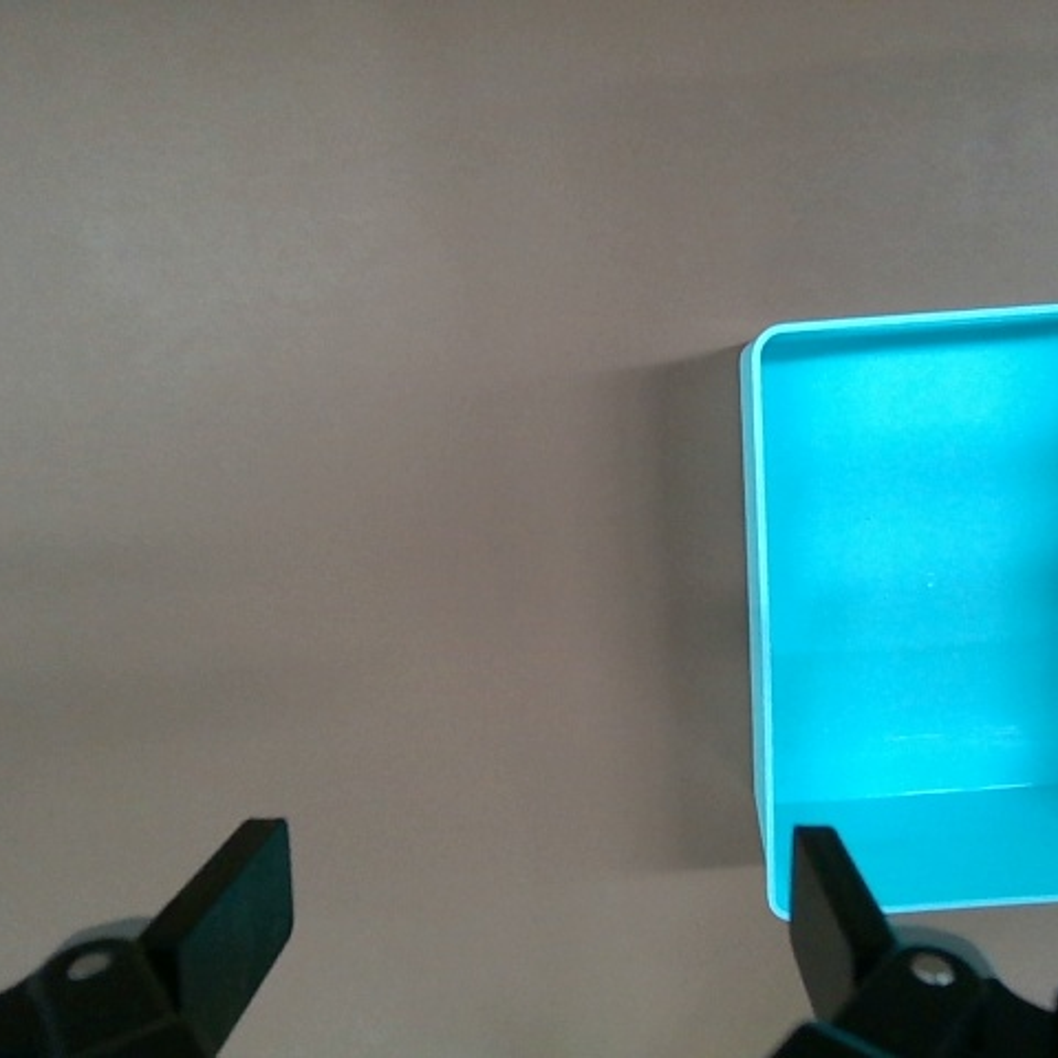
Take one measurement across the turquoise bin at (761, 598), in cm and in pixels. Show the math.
True span ≈ 33.0 cm
Edges: (1003, 310), (1025, 902)
Apparent span = √((1025 - 1003)² + (902 - 310)²) = 592 px
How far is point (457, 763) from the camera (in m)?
0.558
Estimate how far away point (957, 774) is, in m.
0.555
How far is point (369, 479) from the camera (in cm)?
51.5
